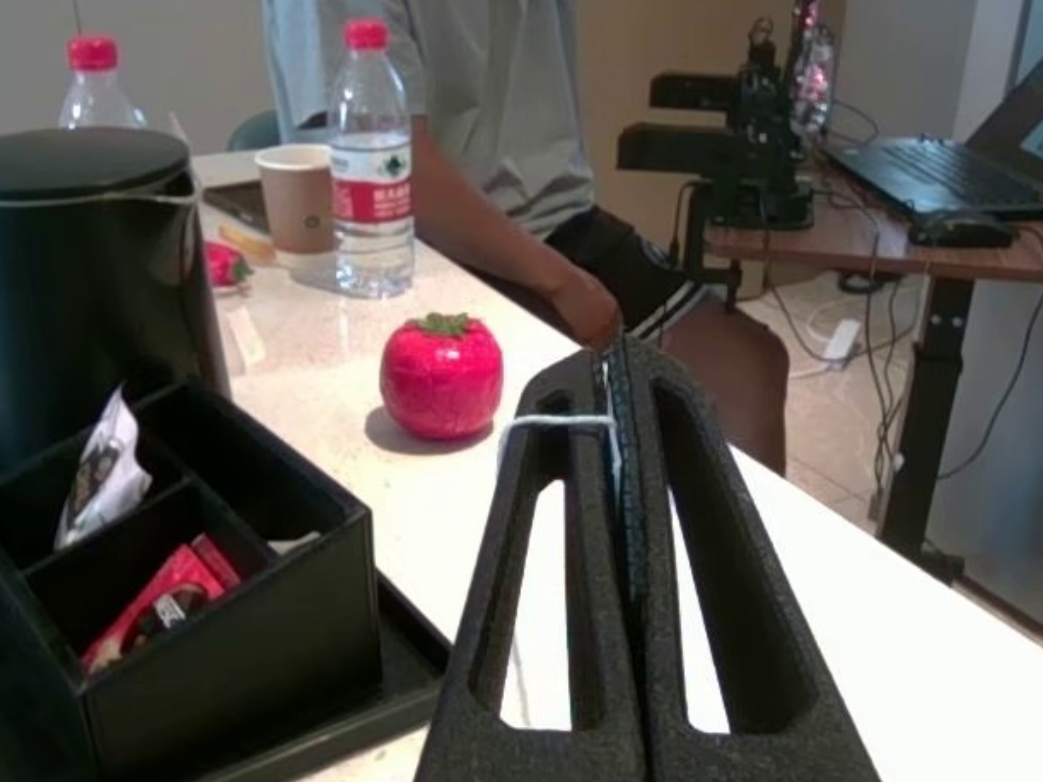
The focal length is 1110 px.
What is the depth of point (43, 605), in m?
0.44
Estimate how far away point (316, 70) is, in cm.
122.2
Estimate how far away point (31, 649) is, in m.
0.42
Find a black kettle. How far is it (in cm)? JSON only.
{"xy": [46, 234], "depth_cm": 49.6}
